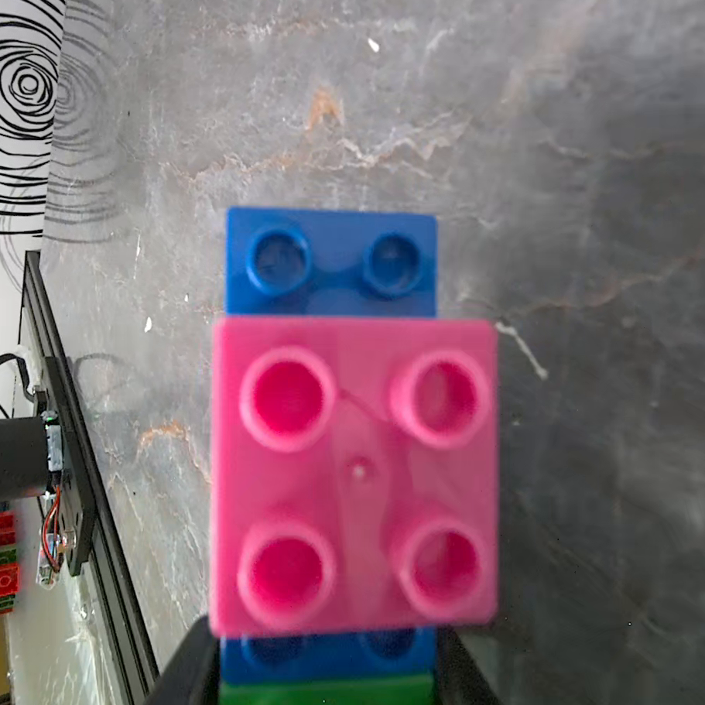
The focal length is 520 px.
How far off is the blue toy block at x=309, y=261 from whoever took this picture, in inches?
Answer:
3.0 in
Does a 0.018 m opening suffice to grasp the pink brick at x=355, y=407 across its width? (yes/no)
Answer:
No
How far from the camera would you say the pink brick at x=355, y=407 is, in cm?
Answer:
6.8 cm
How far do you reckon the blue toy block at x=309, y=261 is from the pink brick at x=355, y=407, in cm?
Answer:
2.2 cm
